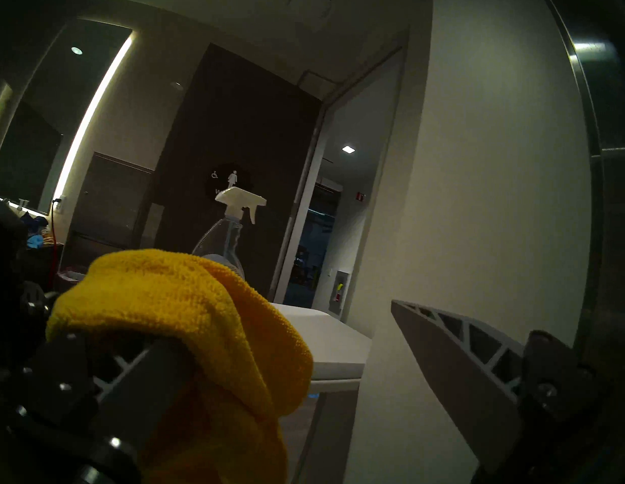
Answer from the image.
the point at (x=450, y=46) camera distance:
42 centimetres
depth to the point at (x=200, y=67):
140 centimetres
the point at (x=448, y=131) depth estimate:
39 centimetres
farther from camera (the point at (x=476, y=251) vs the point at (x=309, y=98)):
The point at (x=309, y=98)
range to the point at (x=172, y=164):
137 centimetres
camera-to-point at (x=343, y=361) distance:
46 centimetres
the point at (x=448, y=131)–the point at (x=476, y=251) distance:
22 centimetres
